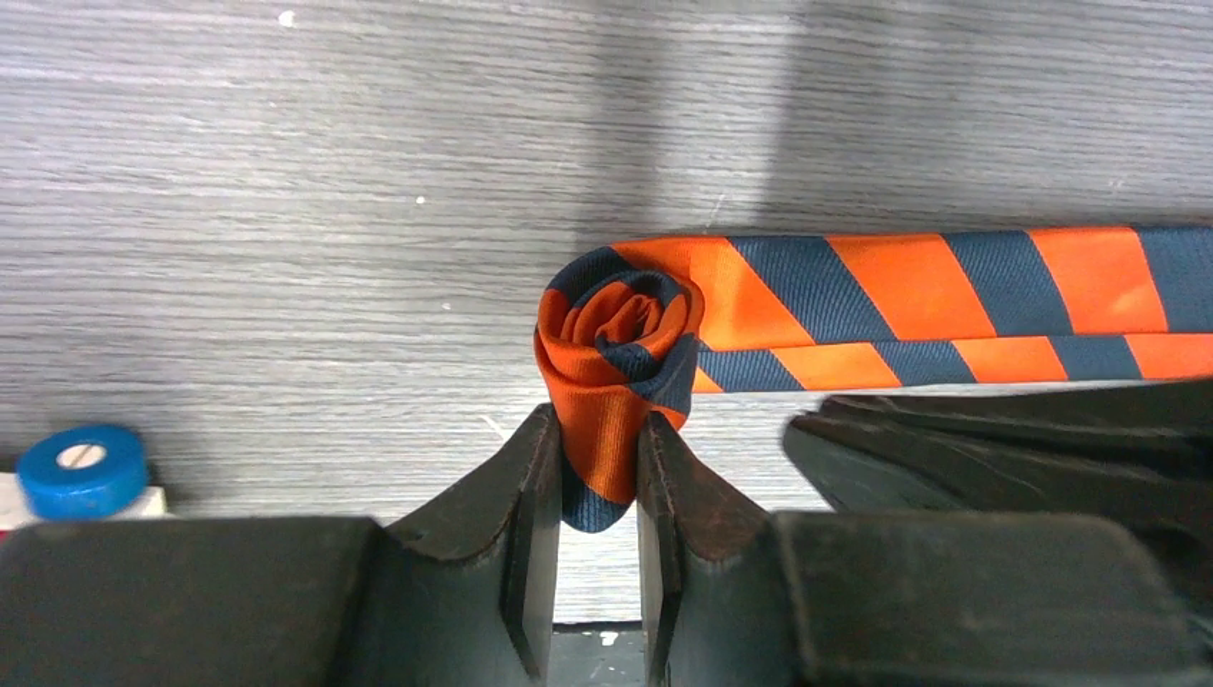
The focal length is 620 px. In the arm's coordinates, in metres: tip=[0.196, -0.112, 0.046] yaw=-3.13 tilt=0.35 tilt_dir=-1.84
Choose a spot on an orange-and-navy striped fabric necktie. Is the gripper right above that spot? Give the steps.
Orange-and-navy striped fabric necktie: at (630, 349)
Where the gripper would land: (596, 421)
Error right in the picture ≈ 0.005 m
Error up in the picture ≈ 0.029 m
Picture right, in the arm's axes = (cos(yaw), sin(yaw)) = (cos(-3.13), sin(-3.13)) = (-1.000, -0.012)
Picture up, in the arm's axes = (-sin(yaw), cos(yaw)) = (0.012, -1.000)
Move = error right * picture right + error up * picture up = 0.005 * (-1.000, -0.012) + 0.029 * (0.012, -1.000) = (-0.005, -0.029) m
New position = tip + move = (0.196, -0.112) + (-0.005, -0.029) = (0.191, -0.141) m
Distance to move = sqrt((-0.005)^2 + (-0.029)^2) = 0.029 m
Lined up (within 0.02 m)? 0.029 >= 0.02, so no
